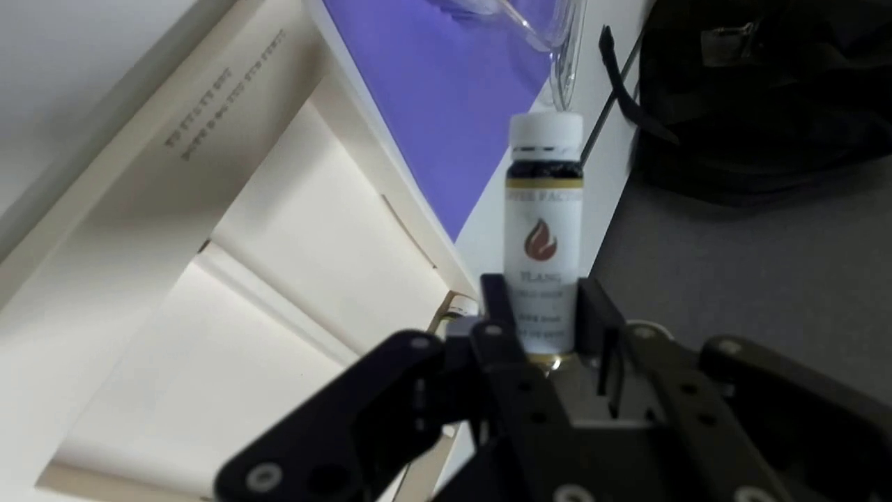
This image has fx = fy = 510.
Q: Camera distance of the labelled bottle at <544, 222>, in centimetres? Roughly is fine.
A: 15 centimetres
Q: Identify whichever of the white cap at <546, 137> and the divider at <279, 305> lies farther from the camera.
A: the divider
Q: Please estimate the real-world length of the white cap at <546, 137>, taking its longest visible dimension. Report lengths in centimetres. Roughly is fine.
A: 2 centimetres
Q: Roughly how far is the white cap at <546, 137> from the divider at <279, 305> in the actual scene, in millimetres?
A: 152 millimetres
